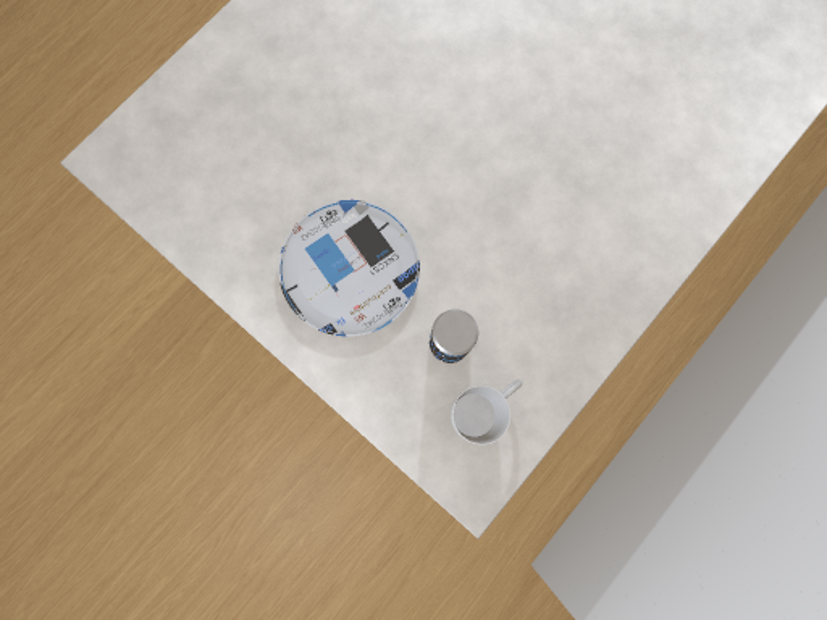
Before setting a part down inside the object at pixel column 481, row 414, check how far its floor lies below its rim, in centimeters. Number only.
10
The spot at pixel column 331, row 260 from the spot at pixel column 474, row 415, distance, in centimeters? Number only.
34
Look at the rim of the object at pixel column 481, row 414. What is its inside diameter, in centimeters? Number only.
8
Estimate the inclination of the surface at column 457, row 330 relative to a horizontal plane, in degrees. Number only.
0
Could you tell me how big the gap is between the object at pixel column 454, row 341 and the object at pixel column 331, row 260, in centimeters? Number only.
6
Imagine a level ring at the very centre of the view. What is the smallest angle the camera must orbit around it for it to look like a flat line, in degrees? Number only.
79
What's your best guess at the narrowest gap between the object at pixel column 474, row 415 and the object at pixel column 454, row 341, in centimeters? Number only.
5
